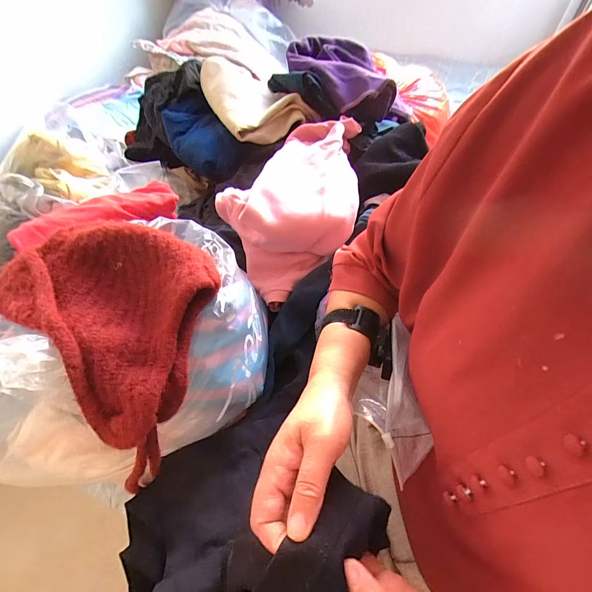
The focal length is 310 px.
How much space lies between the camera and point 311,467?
21.7 cm

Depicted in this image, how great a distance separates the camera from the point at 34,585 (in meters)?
0.83

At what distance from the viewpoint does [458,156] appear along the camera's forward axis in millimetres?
225

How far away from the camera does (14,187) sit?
0.54m

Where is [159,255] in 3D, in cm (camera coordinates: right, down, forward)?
(-17.1, -5.0, 38.4)

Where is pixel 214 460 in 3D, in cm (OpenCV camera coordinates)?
(-11.4, 23.0, 43.0)

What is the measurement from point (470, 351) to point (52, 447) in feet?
1.81

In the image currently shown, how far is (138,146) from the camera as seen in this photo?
28.84 inches

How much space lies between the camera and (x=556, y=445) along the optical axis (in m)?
0.18

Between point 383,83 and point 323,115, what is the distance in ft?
0.42

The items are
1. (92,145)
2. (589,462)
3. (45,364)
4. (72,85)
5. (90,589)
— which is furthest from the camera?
(72,85)

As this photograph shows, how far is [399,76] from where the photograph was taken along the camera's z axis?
0.84 meters

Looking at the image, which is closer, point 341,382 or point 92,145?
point 341,382

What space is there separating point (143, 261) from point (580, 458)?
438mm

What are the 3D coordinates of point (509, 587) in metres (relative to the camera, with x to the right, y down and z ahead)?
(0.144, 0.197, 0.207)

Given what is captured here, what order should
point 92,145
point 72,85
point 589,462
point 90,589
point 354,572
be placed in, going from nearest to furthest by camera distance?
point 589,462 < point 354,572 < point 92,145 < point 90,589 < point 72,85

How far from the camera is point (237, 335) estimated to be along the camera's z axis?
1.432ft

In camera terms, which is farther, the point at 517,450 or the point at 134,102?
the point at 134,102

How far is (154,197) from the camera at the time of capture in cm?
53.3

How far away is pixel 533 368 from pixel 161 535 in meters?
0.45

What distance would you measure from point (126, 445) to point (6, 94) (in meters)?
1.58

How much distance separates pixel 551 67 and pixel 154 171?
0.72 meters

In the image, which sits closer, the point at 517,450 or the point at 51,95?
the point at 517,450
